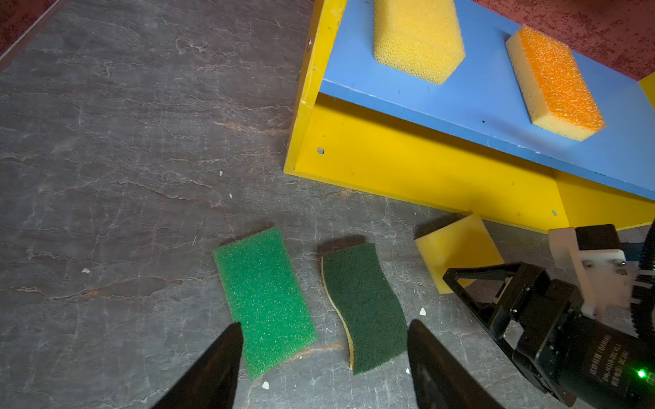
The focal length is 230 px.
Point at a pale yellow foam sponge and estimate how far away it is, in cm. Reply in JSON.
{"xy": [417, 37], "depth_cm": 17.6}
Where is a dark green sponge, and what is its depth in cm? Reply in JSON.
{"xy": [360, 293], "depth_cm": 24.3}
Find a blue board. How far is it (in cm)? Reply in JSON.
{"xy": [474, 108], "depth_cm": 21.0}
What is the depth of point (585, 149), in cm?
24.4
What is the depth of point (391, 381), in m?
0.246
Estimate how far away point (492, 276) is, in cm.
22.3
